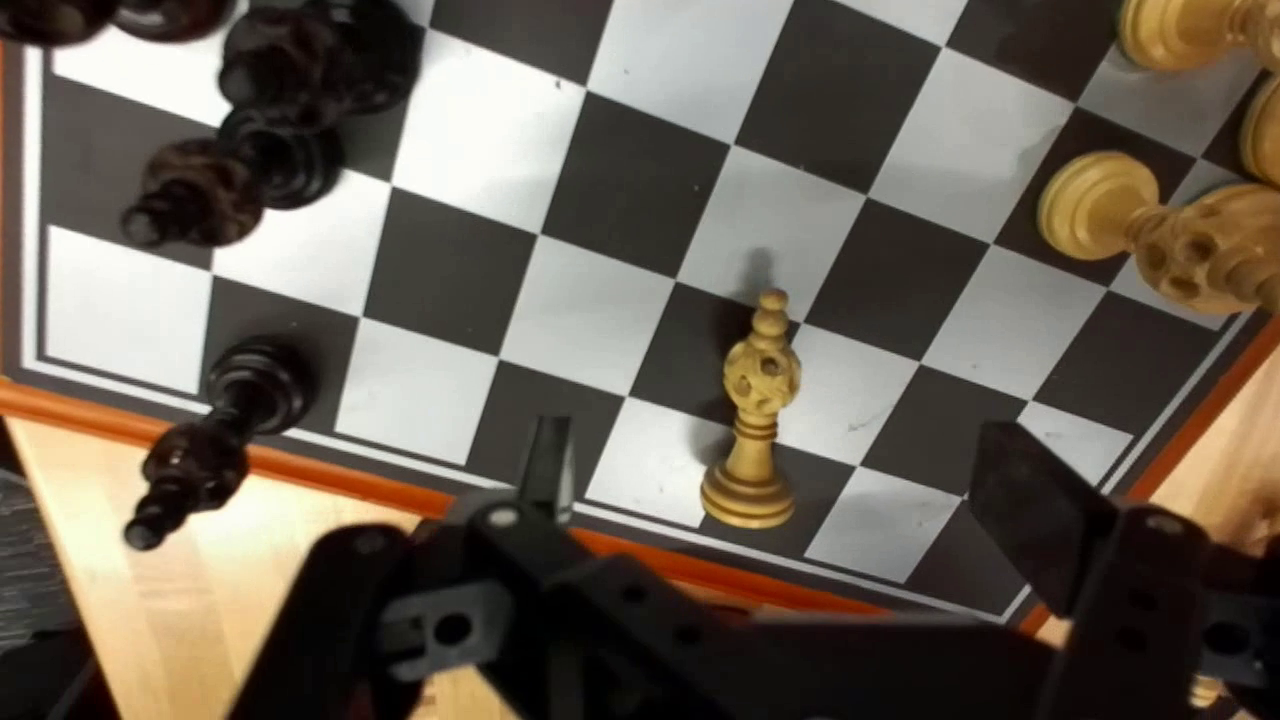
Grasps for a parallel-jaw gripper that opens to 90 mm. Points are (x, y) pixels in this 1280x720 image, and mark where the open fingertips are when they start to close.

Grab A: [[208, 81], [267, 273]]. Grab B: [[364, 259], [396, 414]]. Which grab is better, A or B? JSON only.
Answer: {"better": "A", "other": "misses"}

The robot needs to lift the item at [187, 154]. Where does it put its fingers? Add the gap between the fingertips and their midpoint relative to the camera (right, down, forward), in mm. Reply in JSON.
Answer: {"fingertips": [[142, 84], [293, 276]], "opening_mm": 44, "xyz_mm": [-86, -36, 150]}

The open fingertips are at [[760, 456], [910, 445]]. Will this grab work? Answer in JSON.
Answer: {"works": false, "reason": "finger_hits_object"}

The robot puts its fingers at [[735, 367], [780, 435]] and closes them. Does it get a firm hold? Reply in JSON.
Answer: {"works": false, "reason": "too_narrow"}

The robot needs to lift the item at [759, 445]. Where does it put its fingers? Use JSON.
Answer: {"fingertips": [[701, 291], [807, 497]]}

